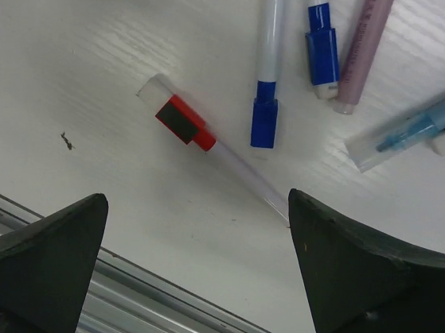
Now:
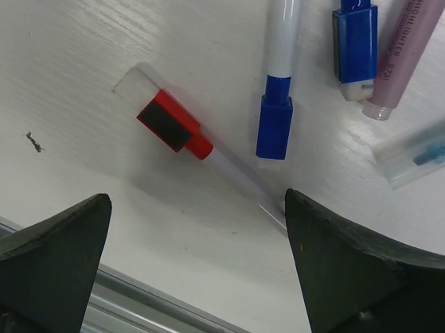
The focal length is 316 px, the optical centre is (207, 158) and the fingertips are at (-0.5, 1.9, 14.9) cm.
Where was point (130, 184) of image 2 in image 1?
[145, 175]
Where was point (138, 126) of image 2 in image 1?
[155, 124]
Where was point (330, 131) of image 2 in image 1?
[308, 125]
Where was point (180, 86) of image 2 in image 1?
[189, 91]
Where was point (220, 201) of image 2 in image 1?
[222, 188]
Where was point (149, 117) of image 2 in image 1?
[164, 116]
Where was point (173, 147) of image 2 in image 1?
[183, 140]
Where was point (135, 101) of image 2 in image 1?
[154, 103]
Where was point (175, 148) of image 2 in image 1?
[185, 141]
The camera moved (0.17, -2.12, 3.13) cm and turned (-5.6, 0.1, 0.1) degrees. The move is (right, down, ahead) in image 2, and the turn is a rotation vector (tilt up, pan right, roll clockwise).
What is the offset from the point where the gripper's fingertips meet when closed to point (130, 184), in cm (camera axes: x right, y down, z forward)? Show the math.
Match in image 1: (145, 175)
Lens distortion: small
Corrected for the turn = (145, 175) rotated by (5.6, -0.1, -0.1) degrees = (144, 144)
Disparity in y = 144 − 184 = -40 px
Pixels from centre = 144 − 158 = -14 px
Depth = (focal length × move down − pixels from centre × move ahead) / disparity = (316 × (-2.12) − (-14) × 3.13) / (-40) = (-669.92 − (-43.82)) / (-40) = -626.1 / (-40) = 15.7 cm
Right of the camera = (x − centre x) × depth / focal length = (130 − 207) × 15.7 / 316 = -3.8 cm
Down from the camera = (y − centre y) × depth / focal length = (184 − 158) × 15.7 / 316 = 1.3 cm
Offset = (right, down, depth) − fingertips = (-3.8, 1.3, 15.7) − (-0.5, 1.9, 14.9) = (-3.3, -0.6, 0.8) cm
Between the fingers? maybe
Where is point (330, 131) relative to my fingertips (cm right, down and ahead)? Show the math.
Match in image 1: (308, 125)
Lens distortion: small
Corrected for the turn = (308, 125) rotated by (5.6, -0.1, -0.1) degrees = (309, 93)
Disparity in y = 93 − 131 = -38 px
Pixels from centre = 93 − 158 = -65 px
Depth = (focal length × move down − pixels from centre × move ahead) / disparity = (316 × (-2.12) − (-65) × 3.13) / (-38) = (-669.92 − (-203.45)) / (-38) = -466.47 / (-38) = 12.3 cm
Right of the camera = (x − centre x) × depth / focal length = (330 − 207) × 12.3 / 316 = 4.8 cm
Down from the camera = (y − centre y) × depth / focal length = (131 − 158) × 12.3 / 316 = -1.1 cm
Offset = (right, down, depth) − fingertips = (4.8, -1.1, 12.3) − (-0.5, 1.9, 14.9) = (5.3, -3.0, -2.6) cm
Between the fingers? no
